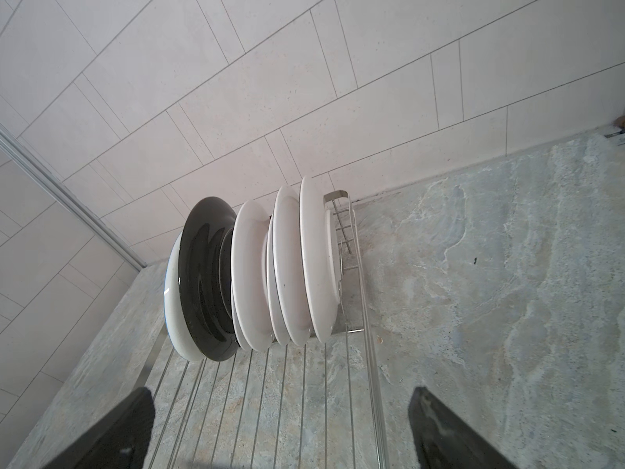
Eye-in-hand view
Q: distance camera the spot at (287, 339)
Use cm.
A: 31.6 centimetres.
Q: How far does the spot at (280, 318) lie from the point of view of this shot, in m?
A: 0.293 metres.
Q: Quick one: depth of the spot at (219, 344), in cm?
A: 32.8 centimetres.
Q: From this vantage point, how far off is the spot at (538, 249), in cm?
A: 37.7 centimetres.
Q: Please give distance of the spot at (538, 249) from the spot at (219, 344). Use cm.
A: 42.3 centimetres.
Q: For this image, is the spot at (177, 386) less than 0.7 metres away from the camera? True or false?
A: True.
